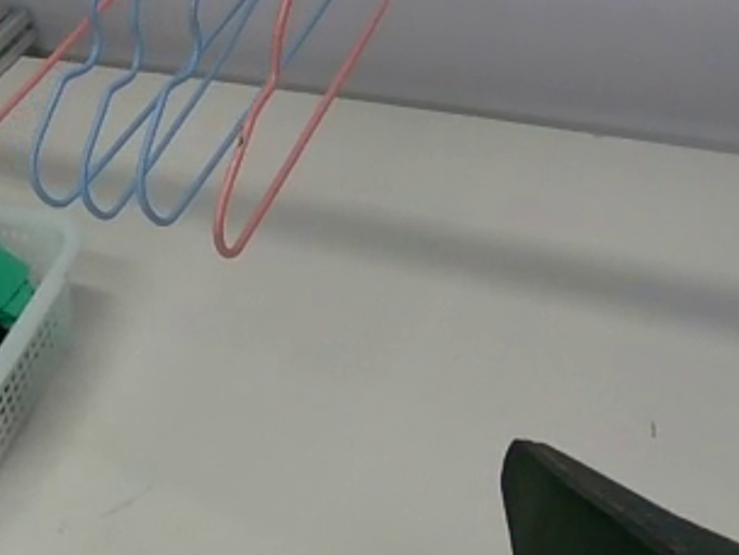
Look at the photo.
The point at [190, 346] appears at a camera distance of 28.9 inches.
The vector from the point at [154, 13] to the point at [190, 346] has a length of 17.0 inches.
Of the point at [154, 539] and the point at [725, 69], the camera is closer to the point at [154, 539].
